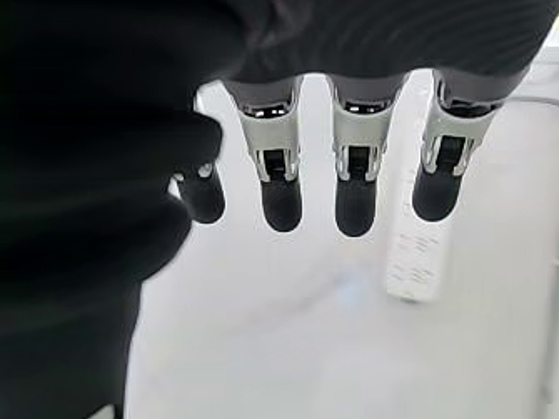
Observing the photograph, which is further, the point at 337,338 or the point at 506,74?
the point at 337,338

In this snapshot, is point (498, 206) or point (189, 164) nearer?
point (189, 164)

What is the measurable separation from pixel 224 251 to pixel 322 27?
2.226 feet

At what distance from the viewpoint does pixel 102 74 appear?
0.184ft

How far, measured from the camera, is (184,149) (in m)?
0.067

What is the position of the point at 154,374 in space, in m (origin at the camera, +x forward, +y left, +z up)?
(0.786, 0.192, -0.253)

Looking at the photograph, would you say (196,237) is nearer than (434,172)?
No

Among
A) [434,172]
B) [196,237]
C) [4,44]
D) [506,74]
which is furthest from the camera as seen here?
[196,237]

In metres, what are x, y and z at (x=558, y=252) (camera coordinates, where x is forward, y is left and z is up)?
(0.614, -0.334, -0.052)

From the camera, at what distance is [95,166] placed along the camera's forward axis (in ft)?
0.185

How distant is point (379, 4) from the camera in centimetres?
7.6

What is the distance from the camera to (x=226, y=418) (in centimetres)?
75.3

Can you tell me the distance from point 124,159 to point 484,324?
66.3cm

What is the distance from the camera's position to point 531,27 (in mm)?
89

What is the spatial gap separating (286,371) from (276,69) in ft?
2.239

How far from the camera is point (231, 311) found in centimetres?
74.7

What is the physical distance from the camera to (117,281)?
0.203 feet

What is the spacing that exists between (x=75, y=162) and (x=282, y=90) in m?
0.083

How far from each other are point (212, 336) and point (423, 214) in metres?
0.613

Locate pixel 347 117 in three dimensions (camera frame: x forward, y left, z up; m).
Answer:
(0.137, -0.017, 0.023)

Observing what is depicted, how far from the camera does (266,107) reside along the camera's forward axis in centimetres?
14.0

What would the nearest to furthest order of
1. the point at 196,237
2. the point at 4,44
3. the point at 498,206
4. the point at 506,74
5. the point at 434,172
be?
the point at 4,44 → the point at 506,74 → the point at 434,172 → the point at 498,206 → the point at 196,237

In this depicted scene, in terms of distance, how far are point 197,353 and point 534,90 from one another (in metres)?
0.561
